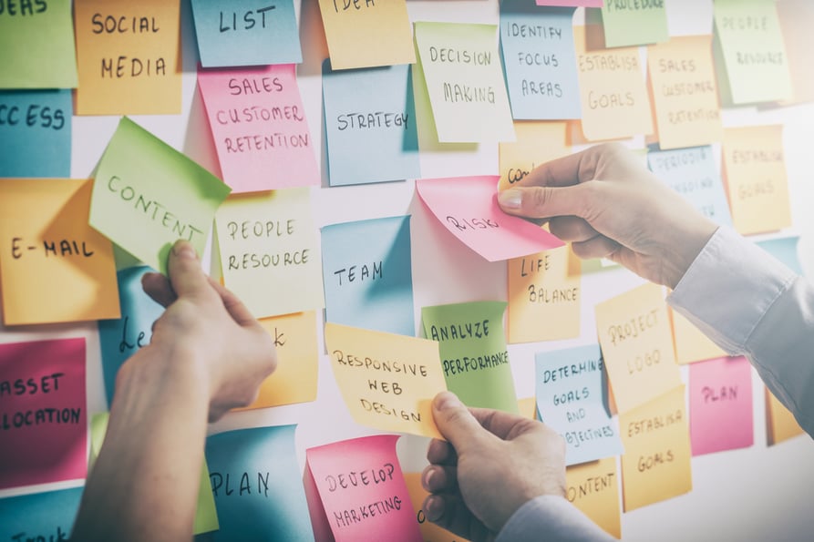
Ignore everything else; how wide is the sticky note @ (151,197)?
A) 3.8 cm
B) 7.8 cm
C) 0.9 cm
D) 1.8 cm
B
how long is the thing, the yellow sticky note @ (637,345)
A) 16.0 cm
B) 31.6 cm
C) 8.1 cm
C
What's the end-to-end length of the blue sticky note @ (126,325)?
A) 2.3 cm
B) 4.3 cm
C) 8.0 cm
C
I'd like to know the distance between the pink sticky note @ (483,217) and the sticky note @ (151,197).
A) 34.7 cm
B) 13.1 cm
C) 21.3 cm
C
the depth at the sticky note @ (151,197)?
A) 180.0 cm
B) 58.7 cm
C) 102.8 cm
B
